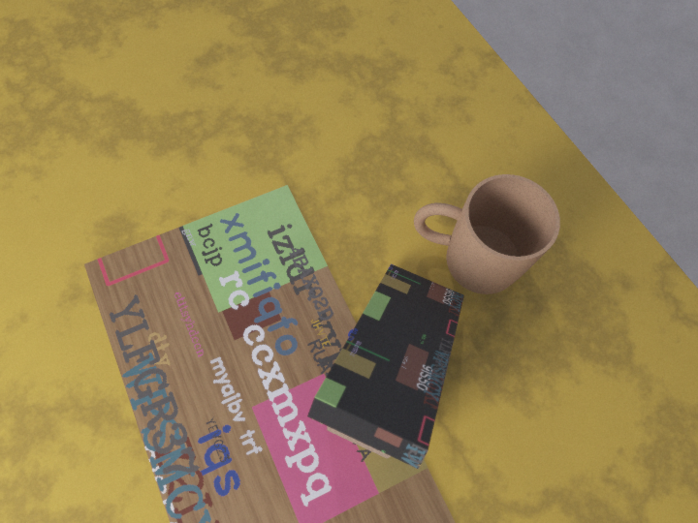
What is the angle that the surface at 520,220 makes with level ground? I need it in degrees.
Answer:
88
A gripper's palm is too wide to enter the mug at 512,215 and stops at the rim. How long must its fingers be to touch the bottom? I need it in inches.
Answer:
3.3
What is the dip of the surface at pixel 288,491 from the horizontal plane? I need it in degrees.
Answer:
0
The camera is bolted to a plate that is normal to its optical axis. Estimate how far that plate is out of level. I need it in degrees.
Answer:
22
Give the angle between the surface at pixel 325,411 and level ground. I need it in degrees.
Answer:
48
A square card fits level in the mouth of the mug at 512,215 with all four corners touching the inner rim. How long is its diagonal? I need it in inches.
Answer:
2.8
